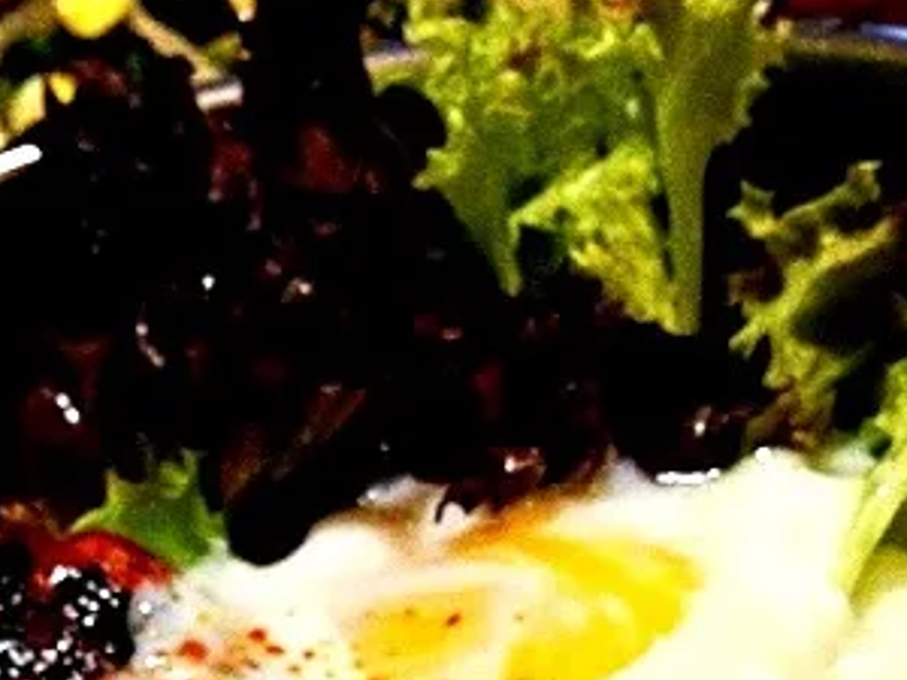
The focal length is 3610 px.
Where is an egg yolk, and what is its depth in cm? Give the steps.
Location: (518, 621)
Edge pixels: (358, 663), (696, 572)
Span in the image = √((696 − 358)² + (663 − 572)²) = 350 px
Actual span ≈ 3.5 cm
Depth = focal length × actual span ÷ span in the image = 3610 × 3.5 ÷ 350 = 36.1 cm
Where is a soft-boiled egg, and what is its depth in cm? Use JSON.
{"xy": [491, 636], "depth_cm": 35.8}
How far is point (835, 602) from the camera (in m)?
0.350
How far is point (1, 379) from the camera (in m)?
0.394
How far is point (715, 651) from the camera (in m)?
0.345
